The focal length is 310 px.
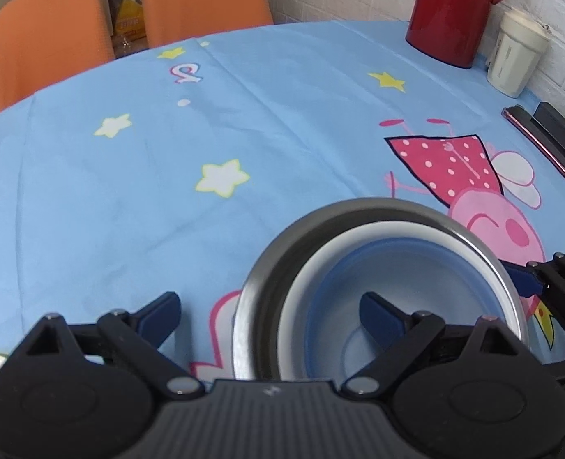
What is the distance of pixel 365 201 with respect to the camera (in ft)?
0.477

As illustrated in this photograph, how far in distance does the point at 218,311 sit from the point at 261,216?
68 mm

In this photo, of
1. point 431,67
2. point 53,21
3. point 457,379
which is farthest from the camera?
point 53,21

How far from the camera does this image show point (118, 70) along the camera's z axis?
1.025 ft

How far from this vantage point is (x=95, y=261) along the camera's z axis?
167 mm

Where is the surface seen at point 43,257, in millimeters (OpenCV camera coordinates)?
(-164, 20, 163)

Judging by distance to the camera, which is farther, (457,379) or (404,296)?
(404,296)

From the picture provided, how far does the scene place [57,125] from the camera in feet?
0.807

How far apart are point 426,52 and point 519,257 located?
39.4 cm

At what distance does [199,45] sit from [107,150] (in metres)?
0.227

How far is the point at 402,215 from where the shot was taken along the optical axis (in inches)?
5.55

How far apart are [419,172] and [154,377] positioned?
240 mm

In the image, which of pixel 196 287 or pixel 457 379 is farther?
pixel 196 287

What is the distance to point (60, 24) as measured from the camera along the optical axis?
46.8 cm

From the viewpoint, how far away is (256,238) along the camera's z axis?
18.8 cm

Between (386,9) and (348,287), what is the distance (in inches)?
28.48

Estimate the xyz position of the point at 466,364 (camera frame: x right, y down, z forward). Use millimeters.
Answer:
(46, 34, 62)

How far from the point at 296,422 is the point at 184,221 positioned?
0.161 meters

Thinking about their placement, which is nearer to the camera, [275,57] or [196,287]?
[196,287]

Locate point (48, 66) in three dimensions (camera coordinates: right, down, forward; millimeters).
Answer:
(-589, -408, 519)

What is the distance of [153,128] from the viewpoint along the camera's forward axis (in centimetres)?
24.4

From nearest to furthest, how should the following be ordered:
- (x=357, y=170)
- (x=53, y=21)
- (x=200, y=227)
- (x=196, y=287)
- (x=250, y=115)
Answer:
(x=196, y=287), (x=200, y=227), (x=357, y=170), (x=250, y=115), (x=53, y=21)

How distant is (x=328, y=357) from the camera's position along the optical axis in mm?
137
